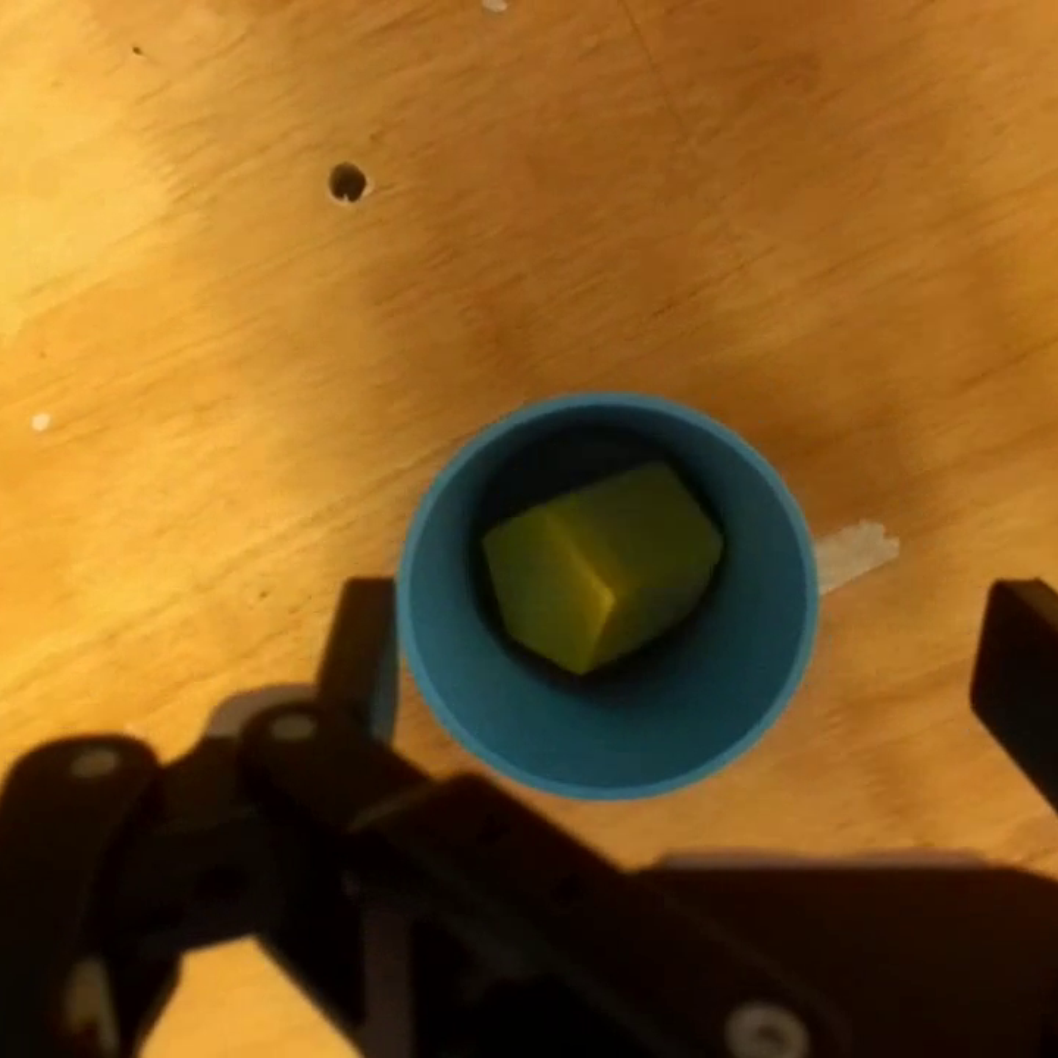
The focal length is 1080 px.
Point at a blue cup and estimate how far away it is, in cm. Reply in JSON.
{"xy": [622, 748], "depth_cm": 20.2}
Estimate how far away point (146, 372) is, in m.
0.292
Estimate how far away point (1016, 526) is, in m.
0.281
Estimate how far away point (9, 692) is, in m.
0.307
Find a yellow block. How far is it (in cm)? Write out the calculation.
Position in the image: (595, 572)
Edge pixels: (575, 489), (639, 649)
Size in the image = sqrt((639 - 575)^2 + (649 - 489)^2) = 172 px
Real size: about 4.0 cm
Distance = focal length * real size / size in the image = 1080 * 4.0 / 172 = 25.1 cm
